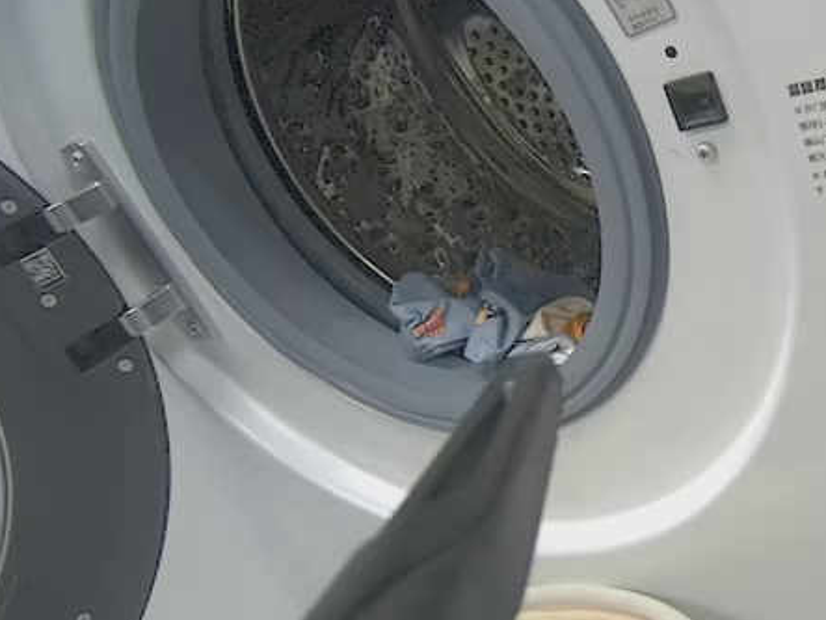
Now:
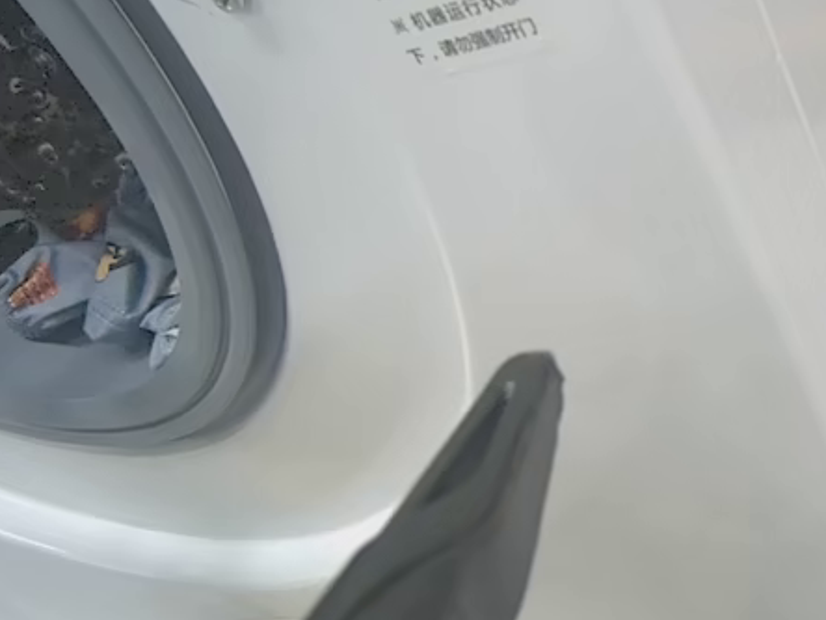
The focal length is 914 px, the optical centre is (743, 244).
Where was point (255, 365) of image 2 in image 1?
[620, 376]
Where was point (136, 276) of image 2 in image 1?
[503, 324]
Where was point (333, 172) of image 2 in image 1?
[727, 250]
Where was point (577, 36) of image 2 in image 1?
out of view
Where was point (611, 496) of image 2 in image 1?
out of view
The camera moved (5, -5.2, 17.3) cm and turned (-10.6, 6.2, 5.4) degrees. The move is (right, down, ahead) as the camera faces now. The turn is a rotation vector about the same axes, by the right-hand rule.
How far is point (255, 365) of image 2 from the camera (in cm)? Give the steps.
Match in image 1: (620, 376)
Lens distortion: small
Corrected for the turn = (620, 376) rotated by (10.6, -6.2, -5.4) degrees = (524, 223)
Parallax in x = 524 - 255 = 269 px
Pixels from centre = 524 - 743 = -219 px
Depth = (focal length * move right - pixels from centre * move ahead) / parallax = (914 * 5 - (-219) * 17.3) / 269 = (4570 - (-3788.7)) / 269 = 8358.7 / 269 = 31.1 cm
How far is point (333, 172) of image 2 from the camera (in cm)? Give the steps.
Match in image 1: (727, 250)
Lens distortion: small
Corrected for the turn = (727, 250) rotated by (10.6, -6.2, -5.4) degrees = (619, 85)
Parallax in x = 619 - 333 = 286 px
Pixels from centre = 619 - 743 = -124 px
Depth = (focal length * move right - pixels from centre * move ahead) / parallax = (914 * 5 - (-124) * 17.3) / 286 = (4570 - (-2145.2)) / 286 = 6715.2 / 286 = 23.5 cm
